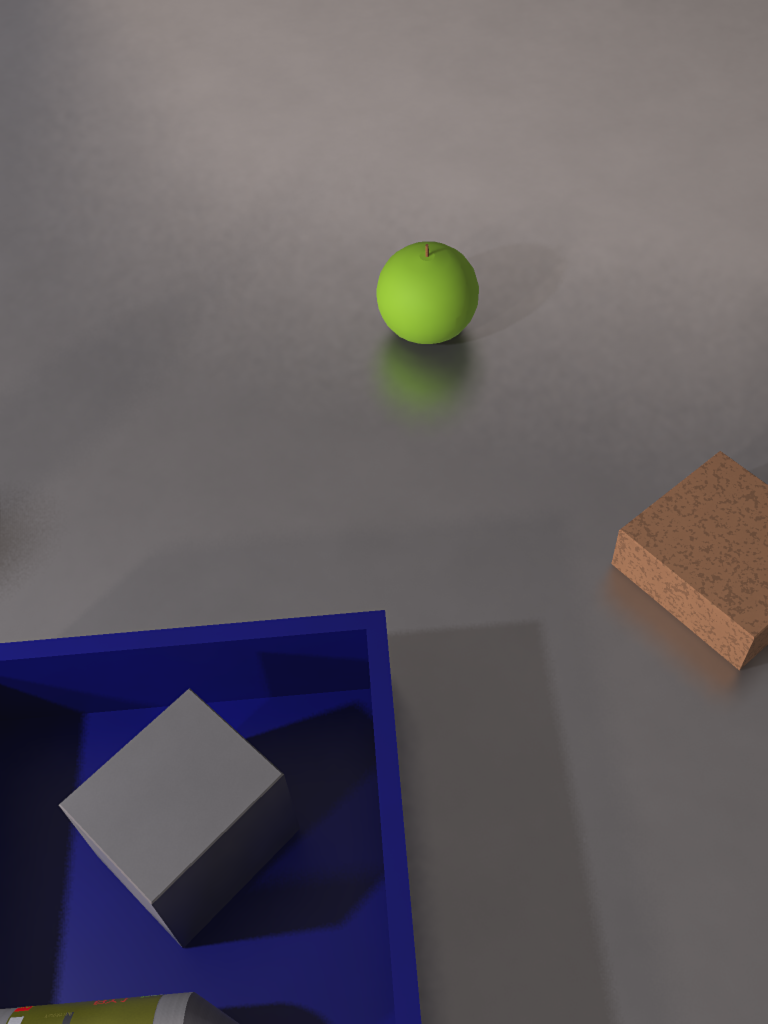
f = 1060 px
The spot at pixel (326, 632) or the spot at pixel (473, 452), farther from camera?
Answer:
the spot at pixel (473, 452)
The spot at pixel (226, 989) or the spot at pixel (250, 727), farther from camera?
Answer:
the spot at pixel (250, 727)
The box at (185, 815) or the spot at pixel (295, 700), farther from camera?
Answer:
the spot at pixel (295, 700)
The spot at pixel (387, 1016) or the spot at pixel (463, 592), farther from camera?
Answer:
the spot at pixel (463, 592)
